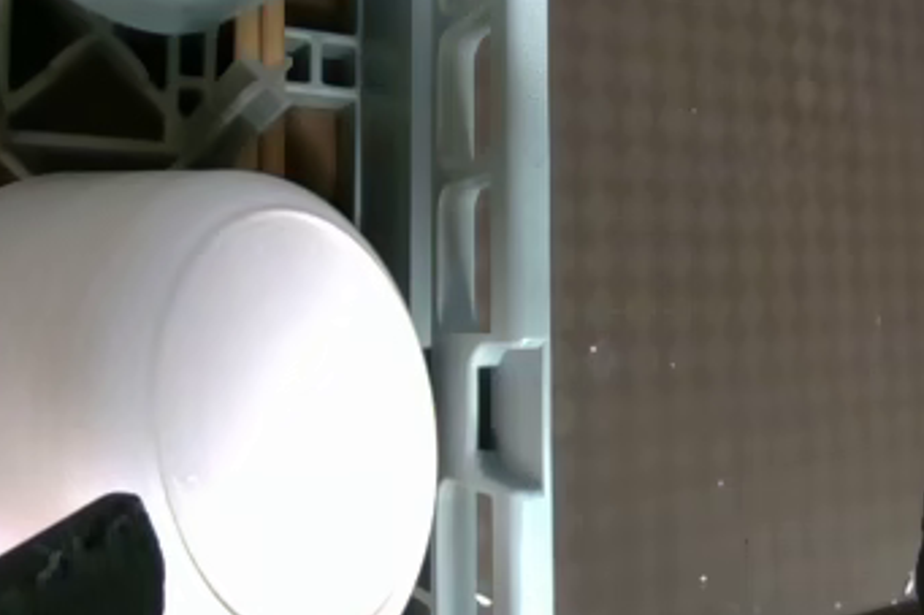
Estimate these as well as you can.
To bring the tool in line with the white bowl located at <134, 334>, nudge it left.
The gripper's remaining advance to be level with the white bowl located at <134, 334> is 0.043 m.
